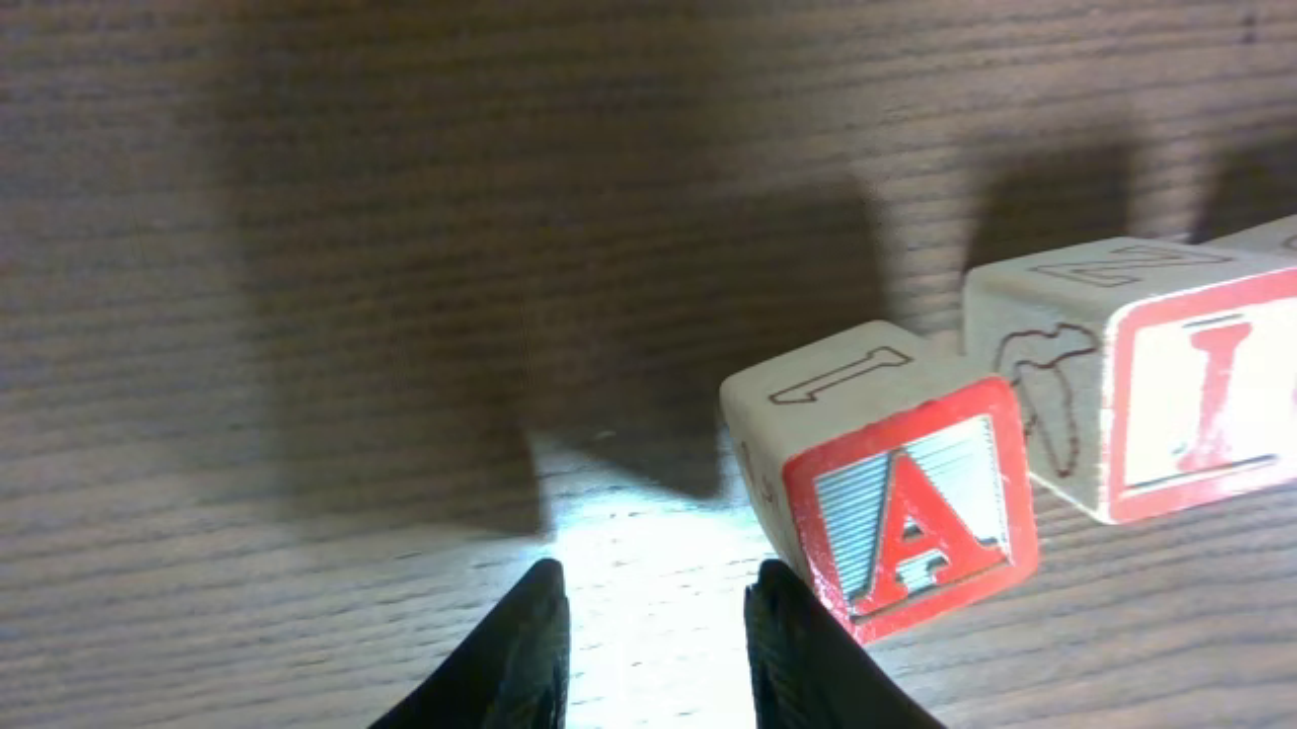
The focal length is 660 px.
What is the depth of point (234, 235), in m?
0.087
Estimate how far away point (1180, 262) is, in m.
0.088
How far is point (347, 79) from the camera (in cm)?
8.4
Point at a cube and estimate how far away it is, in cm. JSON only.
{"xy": [876, 428], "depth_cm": 7.6}
